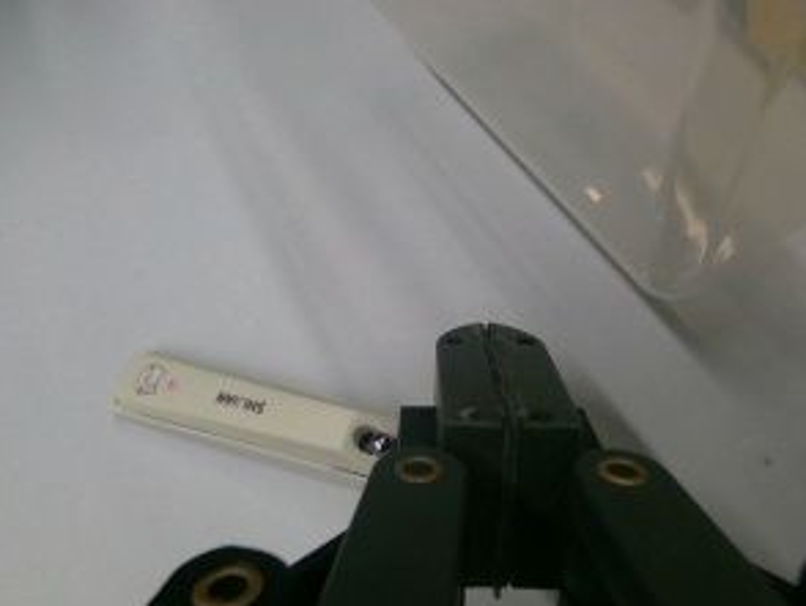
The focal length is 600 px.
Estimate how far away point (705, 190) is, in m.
0.133
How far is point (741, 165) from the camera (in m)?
0.135
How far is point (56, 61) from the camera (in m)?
0.201
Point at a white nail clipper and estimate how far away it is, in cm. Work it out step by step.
Pixel: (220, 407)
Opposite edges: (247, 448), (264, 387)
Size in pixels = sqrt((264 - 247)**2 + (448 - 387)**2) = 63 px
Real size ~ 1.2 cm
Distance = focal length * real size / size in pixels = 600 * 1.2 / 63 = 11.4 cm
